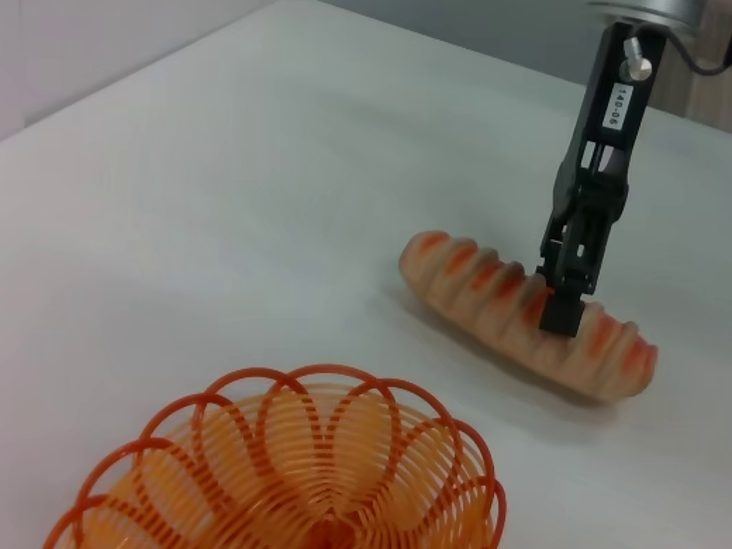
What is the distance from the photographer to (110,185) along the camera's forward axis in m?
0.507

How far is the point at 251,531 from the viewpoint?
31.3cm

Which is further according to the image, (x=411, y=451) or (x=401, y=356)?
(x=401, y=356)

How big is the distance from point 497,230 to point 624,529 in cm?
22.8

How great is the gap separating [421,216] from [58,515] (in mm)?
294

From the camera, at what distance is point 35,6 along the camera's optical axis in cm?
50.9

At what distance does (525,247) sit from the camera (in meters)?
0.535

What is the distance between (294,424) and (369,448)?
31mm

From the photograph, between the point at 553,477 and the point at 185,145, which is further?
the point at 185,145

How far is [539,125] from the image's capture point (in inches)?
27.23

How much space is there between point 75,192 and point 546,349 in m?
0.279

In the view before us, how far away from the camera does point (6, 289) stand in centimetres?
41.8

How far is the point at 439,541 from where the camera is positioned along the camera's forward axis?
1.021 ft

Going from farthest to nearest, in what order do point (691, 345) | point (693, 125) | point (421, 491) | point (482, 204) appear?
1. point (693, 125)
2. point (482, 204)
3. point (691, 345)
4. point (421, 491)

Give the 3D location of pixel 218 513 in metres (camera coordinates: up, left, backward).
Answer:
(-0.086, 0.053, -0.314)

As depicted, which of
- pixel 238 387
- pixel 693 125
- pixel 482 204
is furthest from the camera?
pixel 693 125

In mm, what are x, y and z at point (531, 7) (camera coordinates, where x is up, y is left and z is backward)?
(247, -153, -792)

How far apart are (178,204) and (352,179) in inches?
4.72

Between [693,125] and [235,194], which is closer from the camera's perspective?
[235,194]

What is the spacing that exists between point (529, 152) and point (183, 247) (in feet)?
0.967

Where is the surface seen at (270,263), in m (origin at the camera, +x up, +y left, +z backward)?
(0.006, 0.052, -0.472)

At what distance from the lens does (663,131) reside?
0.729 metres

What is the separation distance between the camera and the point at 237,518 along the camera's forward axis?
31.5 cm
